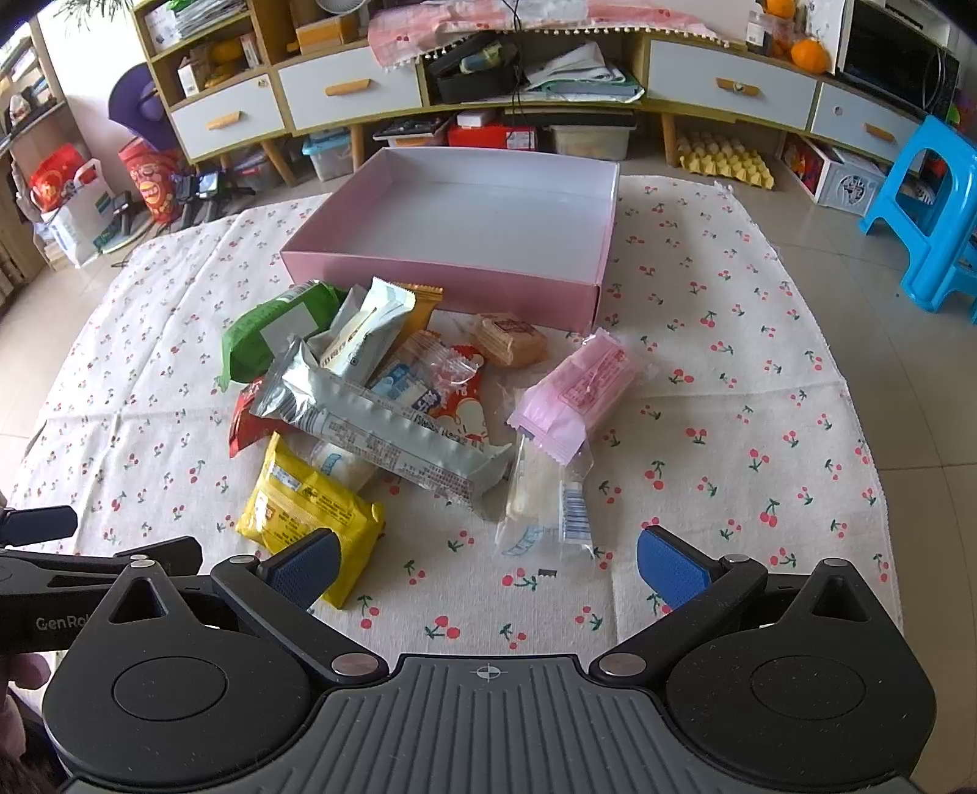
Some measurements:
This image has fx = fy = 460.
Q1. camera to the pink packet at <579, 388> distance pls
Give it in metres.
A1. 0.24 metres

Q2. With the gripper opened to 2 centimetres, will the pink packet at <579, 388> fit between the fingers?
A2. no

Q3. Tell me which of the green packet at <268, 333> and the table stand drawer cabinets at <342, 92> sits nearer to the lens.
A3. the green packet

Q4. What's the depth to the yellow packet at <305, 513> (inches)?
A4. 9 inches

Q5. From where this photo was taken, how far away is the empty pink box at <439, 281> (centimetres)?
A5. 30 centimetres

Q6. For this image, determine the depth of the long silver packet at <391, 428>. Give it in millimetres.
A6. 222 millimetres

